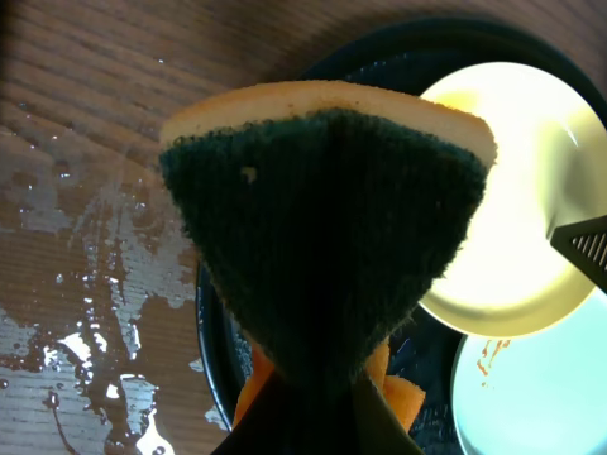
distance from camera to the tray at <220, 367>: 248mm
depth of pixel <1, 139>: 217mm
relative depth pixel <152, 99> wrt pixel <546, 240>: -62mm
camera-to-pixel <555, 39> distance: 305mm
